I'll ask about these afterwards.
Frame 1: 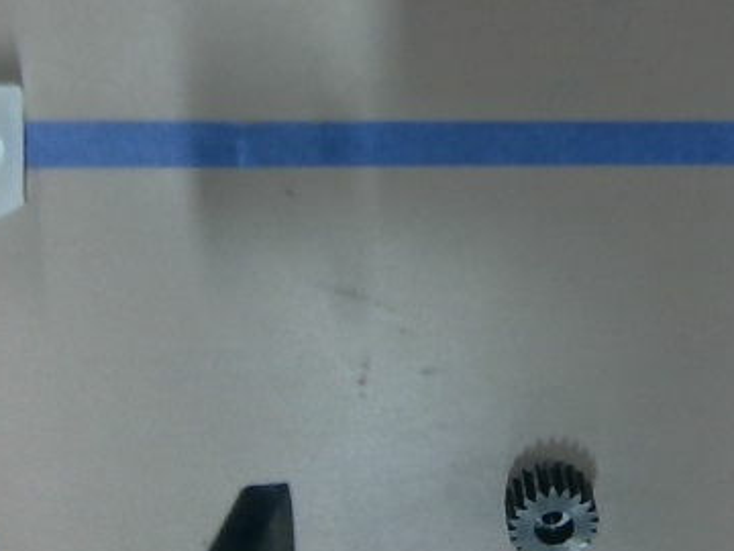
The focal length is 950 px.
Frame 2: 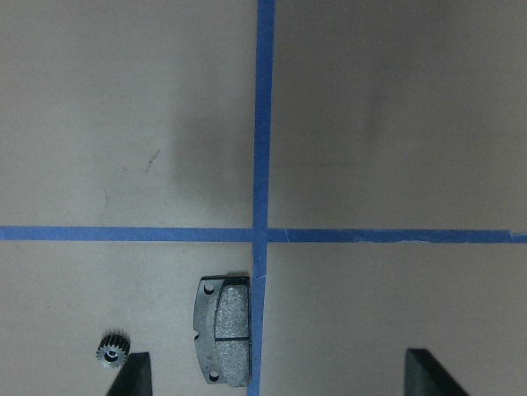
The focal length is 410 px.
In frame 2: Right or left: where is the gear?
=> left
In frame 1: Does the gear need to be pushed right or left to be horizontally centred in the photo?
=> left
